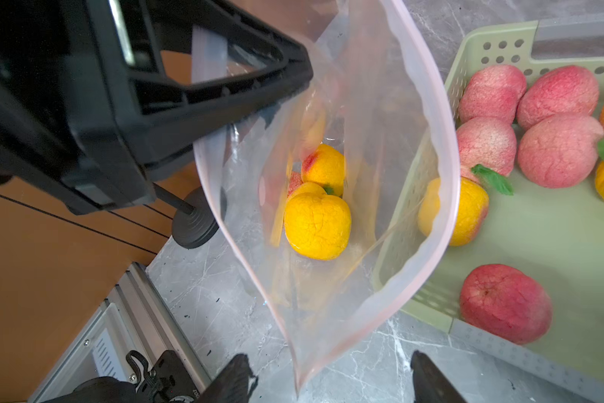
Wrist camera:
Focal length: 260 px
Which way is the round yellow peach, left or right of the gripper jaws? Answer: left
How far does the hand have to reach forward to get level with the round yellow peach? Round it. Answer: 14 cm
